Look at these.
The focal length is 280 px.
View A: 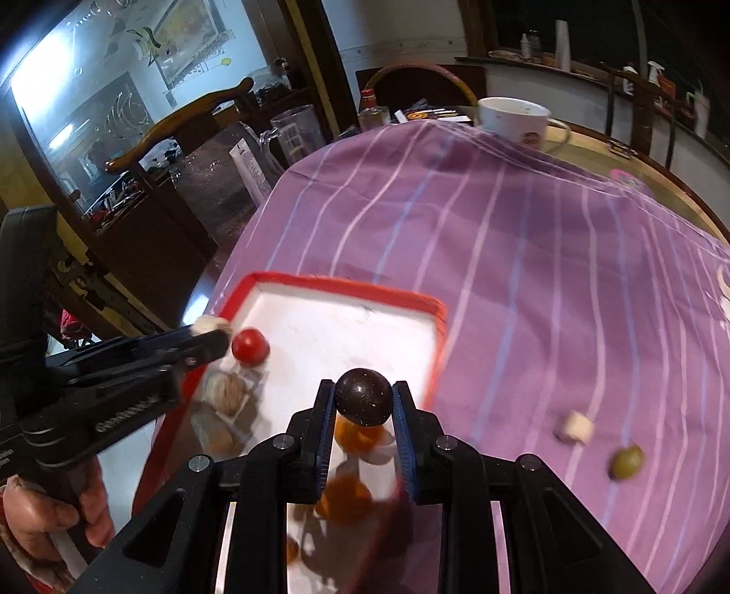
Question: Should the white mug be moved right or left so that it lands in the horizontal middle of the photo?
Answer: left

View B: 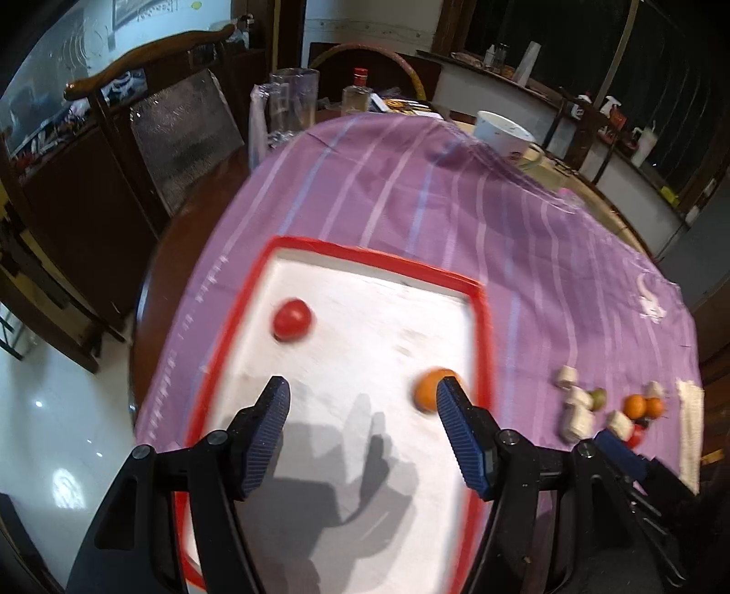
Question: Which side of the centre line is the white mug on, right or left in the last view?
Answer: right

